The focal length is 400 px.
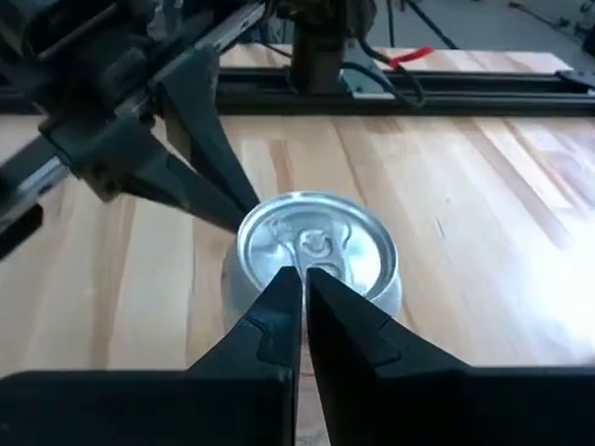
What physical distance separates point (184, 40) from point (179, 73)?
0.023 meters

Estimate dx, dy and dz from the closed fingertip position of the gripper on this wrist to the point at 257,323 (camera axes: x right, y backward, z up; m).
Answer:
(-0.011, 0.038, -0.001)

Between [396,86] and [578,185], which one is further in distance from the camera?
[396,86]

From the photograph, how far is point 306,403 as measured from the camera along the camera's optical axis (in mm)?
219

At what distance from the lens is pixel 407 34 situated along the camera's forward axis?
9.379ft

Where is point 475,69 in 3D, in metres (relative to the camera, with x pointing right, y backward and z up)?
(0.240, -0.555, 0.207)

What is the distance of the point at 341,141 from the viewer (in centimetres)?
40.4

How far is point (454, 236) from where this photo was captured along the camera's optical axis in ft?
1.066

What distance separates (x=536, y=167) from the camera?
405 mm

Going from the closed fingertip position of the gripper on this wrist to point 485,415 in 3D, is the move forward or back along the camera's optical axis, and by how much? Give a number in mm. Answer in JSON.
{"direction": "back", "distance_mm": 74}

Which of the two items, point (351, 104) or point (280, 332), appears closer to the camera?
point (280, 332)

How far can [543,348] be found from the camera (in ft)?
0.856

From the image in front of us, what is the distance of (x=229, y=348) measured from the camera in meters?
0.063

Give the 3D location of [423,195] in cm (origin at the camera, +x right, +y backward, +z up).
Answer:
(10.9, -35.6, 2.4)

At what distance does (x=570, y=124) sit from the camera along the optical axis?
473mm

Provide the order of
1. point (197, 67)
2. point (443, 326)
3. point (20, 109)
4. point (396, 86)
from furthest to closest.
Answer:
1. point (396, 86)
2. point (20, 109)
3. point (443, 326)
4. point (197, 67)

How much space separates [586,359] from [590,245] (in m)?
0.115

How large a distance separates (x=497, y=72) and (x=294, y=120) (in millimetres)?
282

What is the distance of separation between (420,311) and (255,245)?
17.4 cm

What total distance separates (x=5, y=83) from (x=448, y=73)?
494 mm

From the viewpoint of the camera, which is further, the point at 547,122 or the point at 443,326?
the point at 547,122

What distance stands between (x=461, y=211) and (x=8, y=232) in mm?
320

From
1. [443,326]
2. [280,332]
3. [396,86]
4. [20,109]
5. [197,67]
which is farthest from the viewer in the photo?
[396,86]

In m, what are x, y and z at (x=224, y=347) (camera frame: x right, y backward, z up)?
(-0.012, -0.064, -0.020)

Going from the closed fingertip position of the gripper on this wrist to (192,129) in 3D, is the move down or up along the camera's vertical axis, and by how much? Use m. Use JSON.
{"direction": "up", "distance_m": 0.056}

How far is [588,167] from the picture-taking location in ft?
1.360

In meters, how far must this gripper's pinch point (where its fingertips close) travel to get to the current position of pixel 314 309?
0.019
